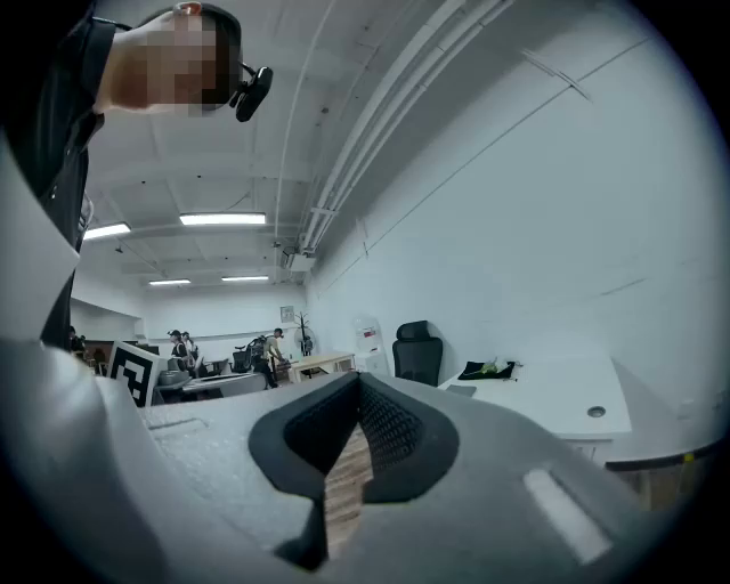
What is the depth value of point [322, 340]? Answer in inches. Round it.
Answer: Somewhere near 175 inches.
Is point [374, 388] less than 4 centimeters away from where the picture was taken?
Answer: no
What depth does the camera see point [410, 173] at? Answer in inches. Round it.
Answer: Maybe 58 inches.
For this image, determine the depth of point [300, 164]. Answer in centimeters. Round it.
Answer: Point [300, 164] sits about 219 centimeters away.
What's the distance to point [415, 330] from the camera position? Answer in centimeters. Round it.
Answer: Estimated at 147 centimeters.
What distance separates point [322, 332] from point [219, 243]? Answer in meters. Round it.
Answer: They're about 3.29 meters apart.
